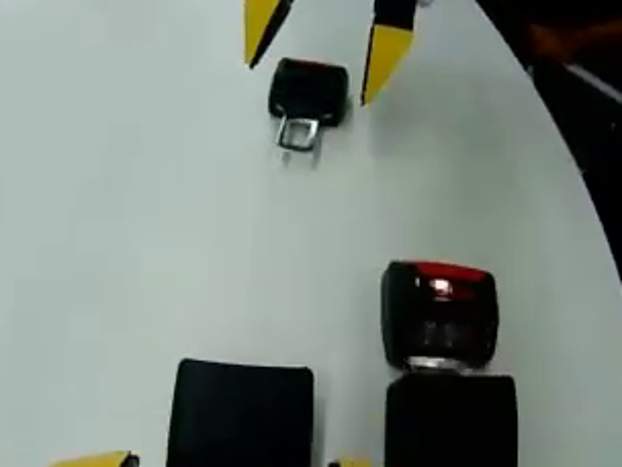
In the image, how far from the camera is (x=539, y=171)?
28.0cm

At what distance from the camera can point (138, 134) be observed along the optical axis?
0.818 ft

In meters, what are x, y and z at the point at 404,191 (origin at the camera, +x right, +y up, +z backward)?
(0.054, 0.024, -0.245)

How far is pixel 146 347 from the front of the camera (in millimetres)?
168

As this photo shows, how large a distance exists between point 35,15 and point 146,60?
0.695ft

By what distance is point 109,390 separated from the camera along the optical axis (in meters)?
0.15

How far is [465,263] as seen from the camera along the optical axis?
0.720 feet

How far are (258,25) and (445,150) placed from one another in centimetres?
14.1

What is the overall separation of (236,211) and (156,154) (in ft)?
0.21

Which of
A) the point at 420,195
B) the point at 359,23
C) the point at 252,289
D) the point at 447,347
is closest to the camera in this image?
the point at 447,347

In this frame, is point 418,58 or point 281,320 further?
point 418,58

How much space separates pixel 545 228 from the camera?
246mm

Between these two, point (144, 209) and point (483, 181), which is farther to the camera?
point (483, 181)

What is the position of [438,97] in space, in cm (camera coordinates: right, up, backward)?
(10.2, 10.4, -31.5)

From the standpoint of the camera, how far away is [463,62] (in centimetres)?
36.3

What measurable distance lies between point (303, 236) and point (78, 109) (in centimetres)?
18.4

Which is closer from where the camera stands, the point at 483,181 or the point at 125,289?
the point at 125,289

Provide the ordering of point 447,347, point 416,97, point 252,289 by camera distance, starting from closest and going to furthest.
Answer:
point 447,347
point 252,289
point 416,97

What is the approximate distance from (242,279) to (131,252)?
0.06m

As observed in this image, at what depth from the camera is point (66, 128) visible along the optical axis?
0.25m

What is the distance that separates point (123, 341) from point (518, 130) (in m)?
0.31

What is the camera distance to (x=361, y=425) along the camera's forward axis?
0.16 meters

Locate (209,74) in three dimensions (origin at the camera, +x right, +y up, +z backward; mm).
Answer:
(-70, 117, -297)
